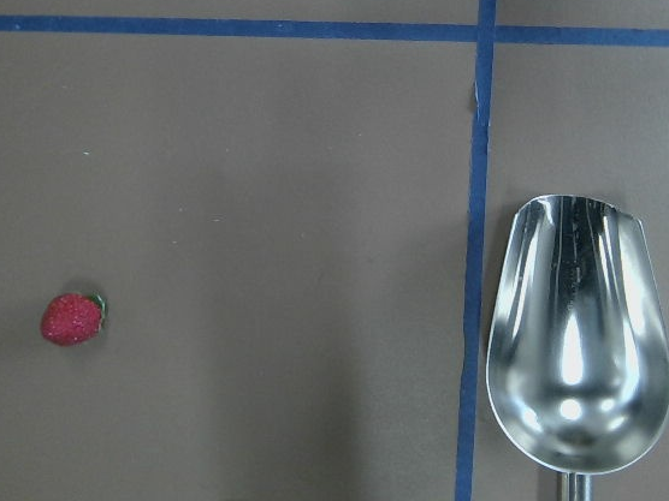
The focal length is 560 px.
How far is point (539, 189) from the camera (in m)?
0.334
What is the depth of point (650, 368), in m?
0.308
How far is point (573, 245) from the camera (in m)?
0.320
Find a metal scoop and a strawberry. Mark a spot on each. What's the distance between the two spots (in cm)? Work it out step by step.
Metal scoop: at (578, 340), depth ≈ 31.3 cm
Strawberry: at (72, 317), depth ≈ 32.7 cm
Gap in the image plane ≈ 29.2 cm
Depth gap = 32.7 − 31.3 = 1.4 cm
Total distance = √(gap in the image plane² + depth gap²) = √(29.2² + 1.4²) = 29.2 cm
